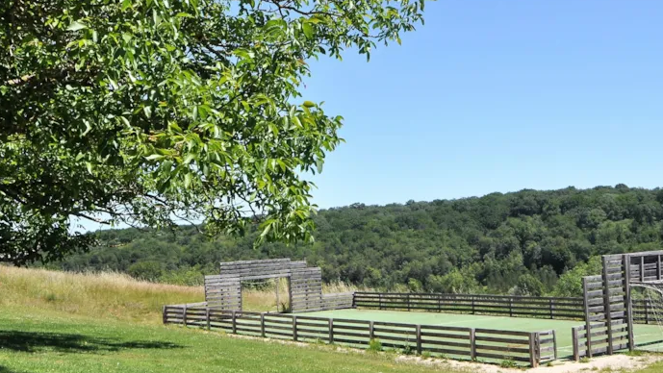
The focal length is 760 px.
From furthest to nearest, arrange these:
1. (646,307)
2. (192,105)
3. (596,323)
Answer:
(646,307), (596,323), (192,105)

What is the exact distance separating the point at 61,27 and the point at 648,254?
1979 centimetres

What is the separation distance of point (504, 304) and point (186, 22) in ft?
88.3

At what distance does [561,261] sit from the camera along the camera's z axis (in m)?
72.5

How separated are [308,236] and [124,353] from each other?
43.5 ft

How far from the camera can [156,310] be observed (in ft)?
112

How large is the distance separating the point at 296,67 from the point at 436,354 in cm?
1533

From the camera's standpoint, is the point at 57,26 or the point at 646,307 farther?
the point at 646,307

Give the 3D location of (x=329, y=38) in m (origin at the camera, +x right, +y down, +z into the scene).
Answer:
(-0.02, -1.91, 9.86)

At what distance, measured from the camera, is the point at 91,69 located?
6603 mm

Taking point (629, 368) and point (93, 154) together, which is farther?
point (629, 368)

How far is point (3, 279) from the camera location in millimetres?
33959

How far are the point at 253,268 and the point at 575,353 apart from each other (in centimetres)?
1803

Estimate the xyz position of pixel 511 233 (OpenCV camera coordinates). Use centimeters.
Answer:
(1872, 486, 7829)

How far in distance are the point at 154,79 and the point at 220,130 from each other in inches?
39.7

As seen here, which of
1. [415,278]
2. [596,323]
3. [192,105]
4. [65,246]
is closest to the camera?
[192,105]

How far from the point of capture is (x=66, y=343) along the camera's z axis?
19.0 metres

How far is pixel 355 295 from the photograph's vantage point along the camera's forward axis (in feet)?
133

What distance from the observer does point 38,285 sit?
34.2 metres

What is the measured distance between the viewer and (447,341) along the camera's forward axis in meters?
22.0

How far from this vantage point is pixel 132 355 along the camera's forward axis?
57.5 feet

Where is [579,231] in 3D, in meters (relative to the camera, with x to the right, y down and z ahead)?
(25.17, 4.54, 76.18)
